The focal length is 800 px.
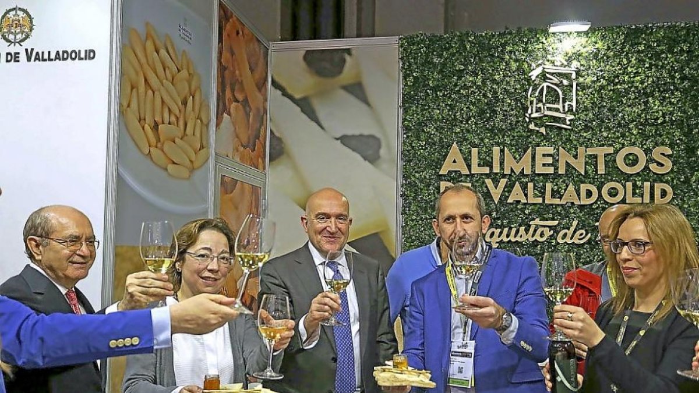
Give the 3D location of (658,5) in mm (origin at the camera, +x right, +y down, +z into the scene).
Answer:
(3357, -2076, 8672)

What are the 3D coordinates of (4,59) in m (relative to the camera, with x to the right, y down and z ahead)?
(-1.91, -0.76, 4.42)

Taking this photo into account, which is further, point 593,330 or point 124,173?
point 124,173

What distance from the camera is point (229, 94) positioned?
20.8ft

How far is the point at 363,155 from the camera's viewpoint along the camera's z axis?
7262 mm

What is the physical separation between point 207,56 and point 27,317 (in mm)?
3921

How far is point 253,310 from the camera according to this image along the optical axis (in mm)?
5527

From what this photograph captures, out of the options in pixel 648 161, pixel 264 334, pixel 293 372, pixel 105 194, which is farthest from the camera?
pixel 648 161

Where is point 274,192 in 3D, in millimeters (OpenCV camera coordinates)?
(-696, -38, 7418)

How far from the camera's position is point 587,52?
272 inches

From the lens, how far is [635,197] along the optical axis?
6.75 meters

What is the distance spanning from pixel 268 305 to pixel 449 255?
48.6 inches

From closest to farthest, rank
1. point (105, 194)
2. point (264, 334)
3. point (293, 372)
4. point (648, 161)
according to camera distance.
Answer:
point (264, 334) < point (293, 372) < point (105, 194) < point (648, 161)

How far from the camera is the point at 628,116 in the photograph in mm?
6789

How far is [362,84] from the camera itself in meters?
7.34

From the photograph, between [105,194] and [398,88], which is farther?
[398,88]

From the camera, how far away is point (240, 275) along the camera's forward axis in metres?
6.46

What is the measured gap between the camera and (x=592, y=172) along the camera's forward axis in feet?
22.4

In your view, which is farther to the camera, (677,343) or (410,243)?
(410,243)

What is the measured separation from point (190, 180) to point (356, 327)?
239 cm

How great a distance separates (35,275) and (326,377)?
3.99ft

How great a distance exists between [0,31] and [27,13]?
0.19 metres

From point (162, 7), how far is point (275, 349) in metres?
3.01
